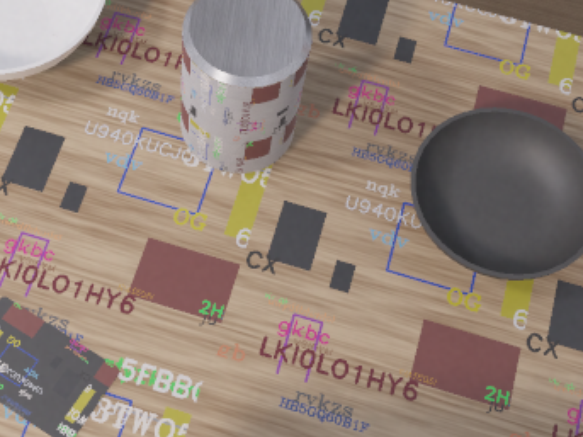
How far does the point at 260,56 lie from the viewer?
635 millimetres

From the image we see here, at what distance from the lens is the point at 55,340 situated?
2.182 ft

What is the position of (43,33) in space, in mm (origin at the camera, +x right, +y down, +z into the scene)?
(-166, -124, 753)

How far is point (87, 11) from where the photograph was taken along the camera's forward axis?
0.74 m

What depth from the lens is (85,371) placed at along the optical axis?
2.163 ft

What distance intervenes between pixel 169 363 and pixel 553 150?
0.28 m

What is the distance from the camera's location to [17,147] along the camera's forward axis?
0.72 meters

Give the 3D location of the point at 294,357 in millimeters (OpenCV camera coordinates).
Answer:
(2, 82, 677)

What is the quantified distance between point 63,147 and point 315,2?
204 millimetres

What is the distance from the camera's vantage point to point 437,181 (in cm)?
72.8

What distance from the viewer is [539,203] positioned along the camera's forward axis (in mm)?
733

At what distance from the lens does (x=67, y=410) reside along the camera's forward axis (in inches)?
25.51
